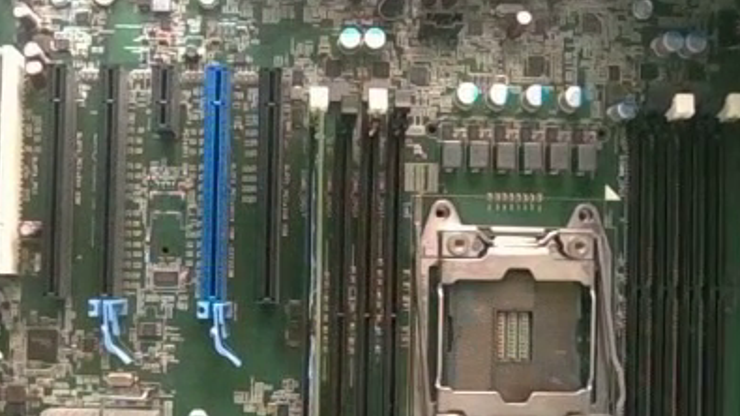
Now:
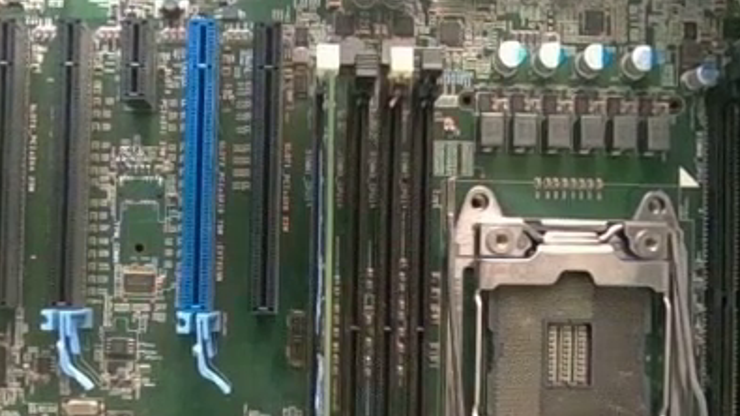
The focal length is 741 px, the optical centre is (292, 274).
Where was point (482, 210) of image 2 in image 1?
[444, 219]
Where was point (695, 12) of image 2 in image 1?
[618, 57]
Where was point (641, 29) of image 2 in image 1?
[574, 71]
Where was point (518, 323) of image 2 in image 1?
[472, 311]
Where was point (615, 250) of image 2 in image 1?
[551, 252]
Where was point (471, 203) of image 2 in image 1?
[435, 213]
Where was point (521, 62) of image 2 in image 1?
[476, 99]
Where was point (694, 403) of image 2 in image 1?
[614, 375]
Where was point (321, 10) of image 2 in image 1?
[314, 56]
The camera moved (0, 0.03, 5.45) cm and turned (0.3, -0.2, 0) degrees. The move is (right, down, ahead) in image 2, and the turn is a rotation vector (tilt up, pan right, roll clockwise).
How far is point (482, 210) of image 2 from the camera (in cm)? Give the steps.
Match in image 1: (444, 219)
Lens distortion: small
Without the rotation = (444, 219) rotated by (-0.3, 0.2, 0) degrees = (447, 223)
Disparity in x = 447 - 482 = -35 px
Pixels from centre = 447 - 292 = 155 px
Depth = (focal length · move right - pixels from centre · move ahead) / disparity = (741 · 0 - 155 · 5.45) / (-35) = (0 - 844.75) / (-35) = -844.75 / (-35) = 24.1 cm
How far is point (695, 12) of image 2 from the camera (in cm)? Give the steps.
Match in image 1: (618, 57)
Lens distortion: small
Without the rotation = (618, 57) rotated by (-0.3, 0.2, 0) degrees = (621, 61)
Disparity in x = 621 - 695 = -74 px
Pixels from centre = 621 - 292 = 329 px
Depth = (focal length · move right - pixels from centre · move ahead) / disparity = (741 · 0 - 329 · 5.45) / (-74) = (0 - 1793.05) / (-74) = -1793.05 / (-74) = 24.2 cm
